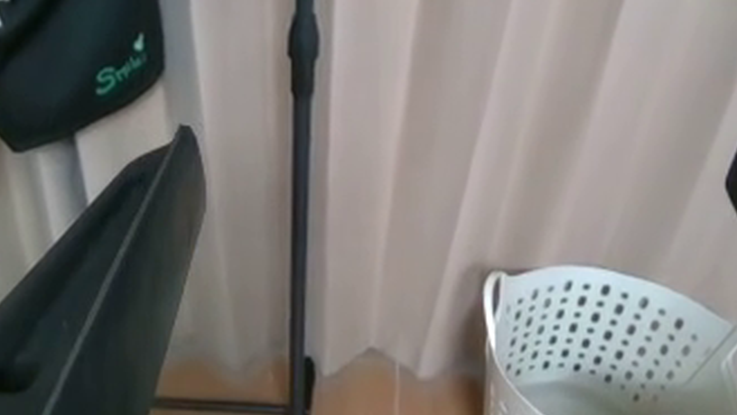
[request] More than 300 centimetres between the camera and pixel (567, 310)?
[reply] no
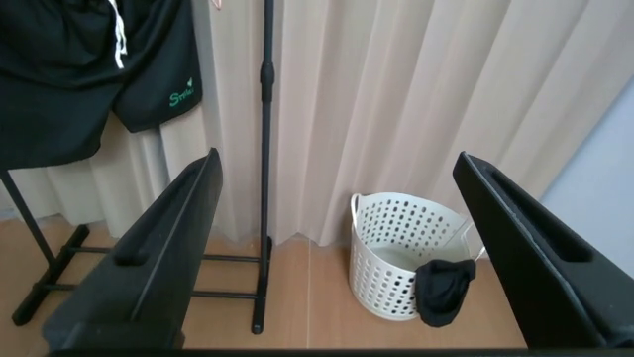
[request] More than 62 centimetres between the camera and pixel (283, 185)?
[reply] yes
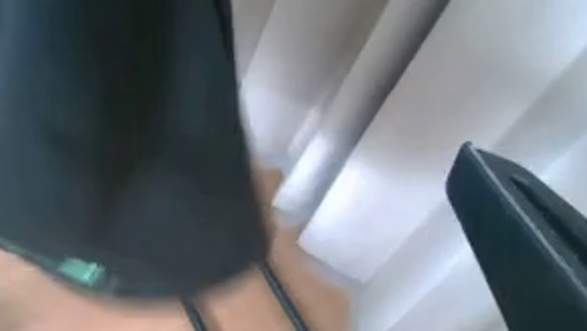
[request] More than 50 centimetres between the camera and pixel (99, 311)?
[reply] yes
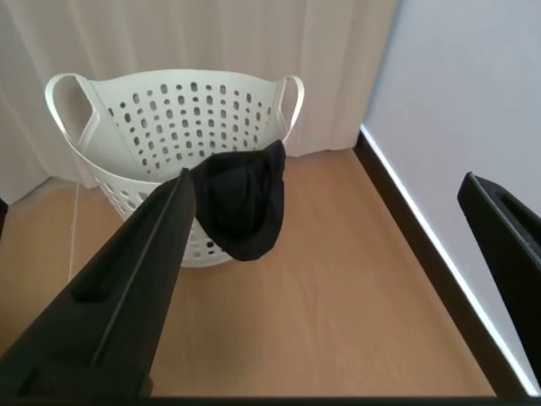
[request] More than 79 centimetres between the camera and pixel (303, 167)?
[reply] yes
